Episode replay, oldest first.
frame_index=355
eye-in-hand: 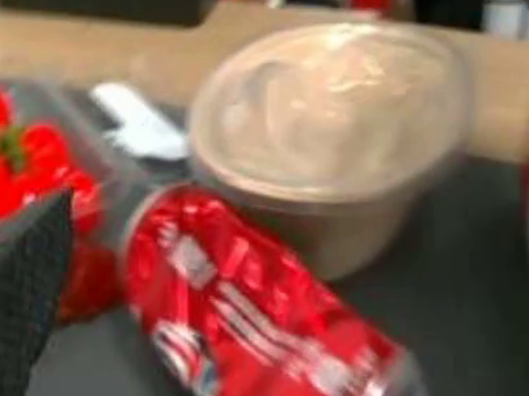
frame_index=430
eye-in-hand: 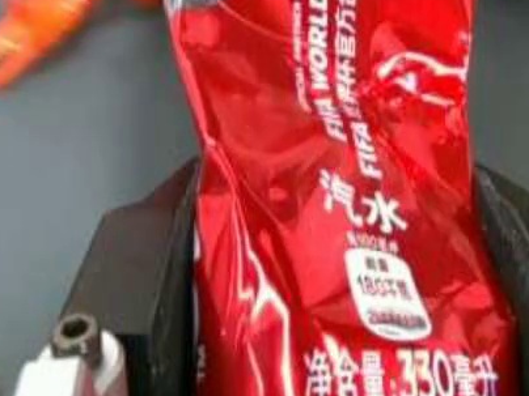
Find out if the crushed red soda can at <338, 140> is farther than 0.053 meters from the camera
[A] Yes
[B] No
A
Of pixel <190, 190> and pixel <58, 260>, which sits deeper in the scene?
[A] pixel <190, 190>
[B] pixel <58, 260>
B
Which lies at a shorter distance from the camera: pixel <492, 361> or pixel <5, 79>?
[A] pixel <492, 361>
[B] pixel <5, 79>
A
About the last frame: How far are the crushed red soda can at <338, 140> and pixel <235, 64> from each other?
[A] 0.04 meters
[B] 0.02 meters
B
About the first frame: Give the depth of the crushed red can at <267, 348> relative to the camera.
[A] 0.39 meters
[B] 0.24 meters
B
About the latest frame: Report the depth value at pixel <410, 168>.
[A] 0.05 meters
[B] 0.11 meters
B
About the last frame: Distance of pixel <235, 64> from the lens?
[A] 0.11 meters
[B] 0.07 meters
A
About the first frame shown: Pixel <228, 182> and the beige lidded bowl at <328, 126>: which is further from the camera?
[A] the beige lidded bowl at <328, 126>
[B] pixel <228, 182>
A
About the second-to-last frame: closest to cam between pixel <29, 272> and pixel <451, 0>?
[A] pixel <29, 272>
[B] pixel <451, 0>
A
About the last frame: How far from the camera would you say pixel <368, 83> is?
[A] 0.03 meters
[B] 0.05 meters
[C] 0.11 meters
C
